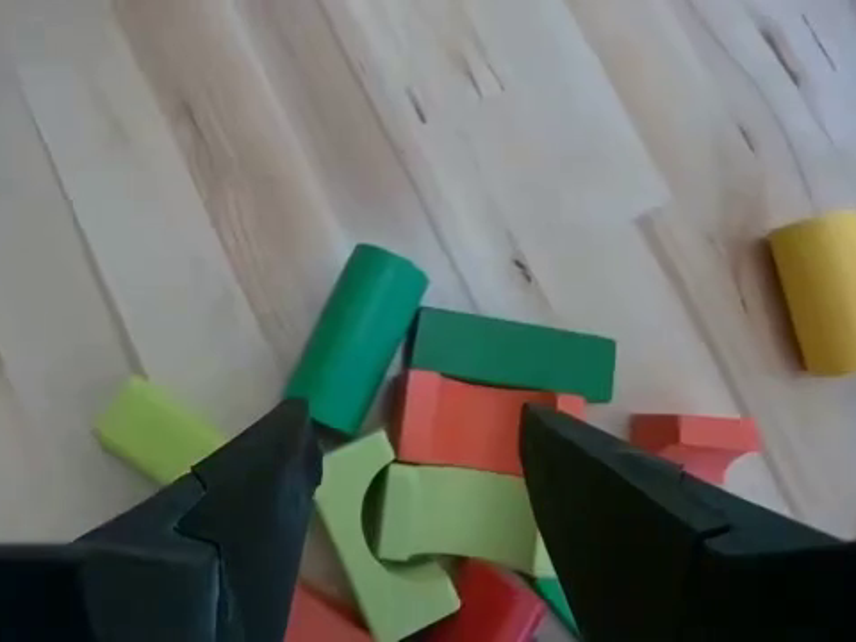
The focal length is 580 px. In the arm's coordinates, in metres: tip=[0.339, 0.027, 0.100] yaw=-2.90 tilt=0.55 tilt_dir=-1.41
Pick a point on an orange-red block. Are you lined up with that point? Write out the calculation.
Orange-red block: at (455, 425)
Where the gripper would land: (392, 425)
Error right in the picture ≈ 0.023 m
Error up in the picture ≈ 0.001 m
Picture right, in the arm's axes = (cos(yaw), sin(yaw)) = (cos(-2.90), sin(-2.90)) = (-0.971, -0.239)
Picture up, in the arm's axes = (-sin(yaw), cos(yaw)) = (0.239, -0.971)
Move = error right · picture right + error up · picture up = 0.023 · (-0.971, -0.239) + 0.001 · (0.239, -0.971) = (-0.022, -0.006) m
Goal = tip + move = (0.339, 0.027) + (-0.022, -0.006) = (0.317, 0.021) m
Distance to move = √((-0.022)² + (-0.006)²) = 0.023 m
Lined up (within 0.02 m)? 0.023 ≥ 0.02, so no
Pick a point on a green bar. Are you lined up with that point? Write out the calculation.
Green bar: at (510, 352)
Where the gripper would land: (392, 425)
Error right in the picture ≈ 0.044 m
Error up in the picture ≈ 0.026 m
Picture right, in the arm's axes = (cos(yaw), sin(yaw)) = (cos(-2.90), sin(-2.90)) = (-0.971, -0.239)
Picture up, in the arm's axes = (-sin(yaw), cos(yaw)) = (0.239, -0.971)
Move = error right · picture right + error up · picture up = 0.044 · (-0.971, -0.239) + 0.026 · (0.239, -0.971) = (-0.037, -0.036) m
Goal = tip + move = (0.339, 0.027) + (-0.037, -0.036) = (0.302, -0.009) m
Distance to move = √((-0.037)² + (-0.036)²) = 0.052 m
Lined up (within 0.02 m)? 0.052 ≥ 0.02, so no
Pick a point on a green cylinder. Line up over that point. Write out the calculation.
Green cylinder: at (353, 337)
Where the gripper would land: (392, 425)
Error right in the picture ≈ -0.012 m
Error up in the picture ≈ 0.029 m
Picture right, in the arm's axes = (cos(yaw), sin(yaw)) = (cos(-2.90), sin(-2.90)) = (-0.971, -0.239)
Picture up, in the arm's axes = (-sin(yaw), cos(yaw)) = (0.239, -0.971)
Move = error right · picture right + error up · picture up = -0.012 · (-0.971, -0.239) + 0.029 · (0.239, -0.971) = (0.019, -0.025) m
Goal = tip + move = (0.339, 0.027) + (0.019, -0.025) = (0.358, 0.002) m
Distance to move = √(0.019² + (-0.025)²) = 0.031 m
Lined up already (within 0.02 m)? 0.031 ≥ 0.02, so no
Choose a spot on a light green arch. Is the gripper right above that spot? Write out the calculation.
Light green arch: at (411, 507)
Where the gripper would land: (392, 425)
Error right in the picture ≈ 0.006 m
Error up in the picture ≈ -0.025 m
Picture right, in the arm's axes = (cos(yaw), sin(yaw)) = (cos(-2.90), sin(-2.90)) = (-0.971, -0.239)
Picture up, in the arm's axes = (-sin(yaw), cos(yaw)) = (0.239, -0.971)
Move = error right · picture right + error up · picture up = 0.006 · (-0.971, -0.239) + (-0.025) · (0.239, -0.971) = (-0.012, 0.023) m
Goal = tip + move = (0.339, 0.027) + (-0.012, 0.023) = (0.327, 0.050) m
Distance to move = √((-0.012)² + 0.023²) = 0.026 m
Lined up (within 0.02 m)? 0.026 ≥ 0.02, so no
